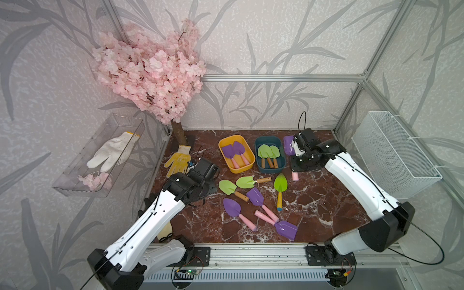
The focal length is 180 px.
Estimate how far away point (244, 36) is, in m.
0.83
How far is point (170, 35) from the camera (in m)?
0.80
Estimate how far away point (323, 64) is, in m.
0.93
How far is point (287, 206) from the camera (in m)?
0.90
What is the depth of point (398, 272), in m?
0.72
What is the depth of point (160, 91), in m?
0.76
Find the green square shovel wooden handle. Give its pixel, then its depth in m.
(261, 152), 1.095 m
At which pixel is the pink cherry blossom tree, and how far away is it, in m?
(161, 73), 0.671 m
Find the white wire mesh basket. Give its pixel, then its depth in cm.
(403, 171), 61.7 cm
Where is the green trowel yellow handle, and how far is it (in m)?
(280, 183), 0.968 m
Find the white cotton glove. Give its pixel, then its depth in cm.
(118, 150), 71.1 cm
